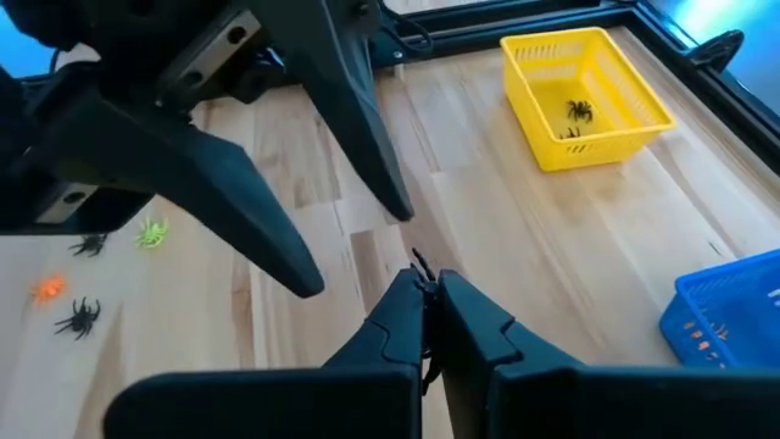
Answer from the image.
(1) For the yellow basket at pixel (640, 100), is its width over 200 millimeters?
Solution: no
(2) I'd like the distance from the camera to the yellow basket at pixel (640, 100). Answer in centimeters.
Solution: about 37.0 centimeters
